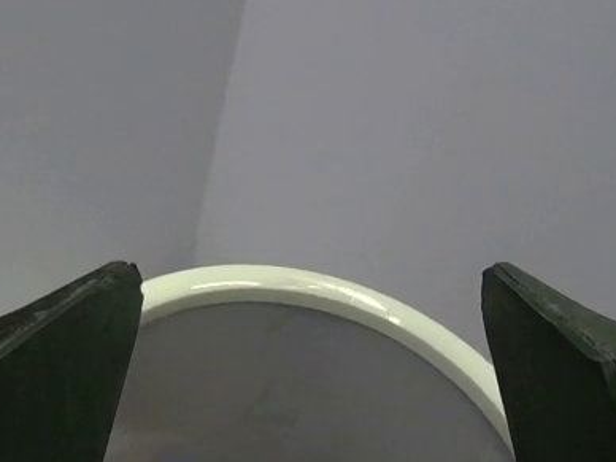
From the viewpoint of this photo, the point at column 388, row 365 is 366 millimetres away.
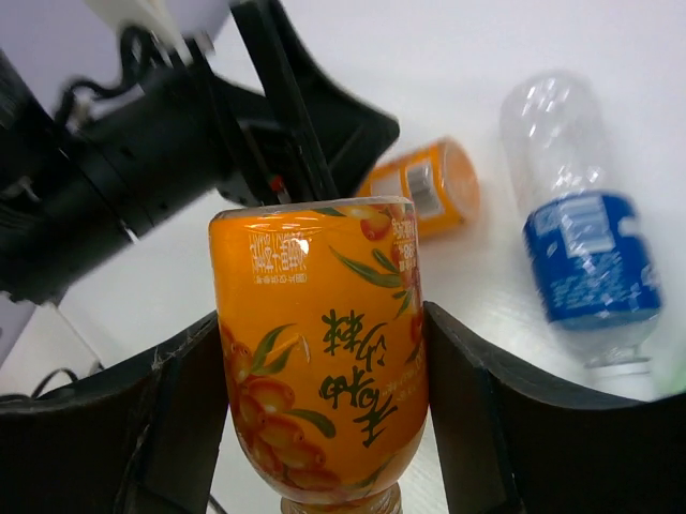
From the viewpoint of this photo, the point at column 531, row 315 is 287 millimetres away.
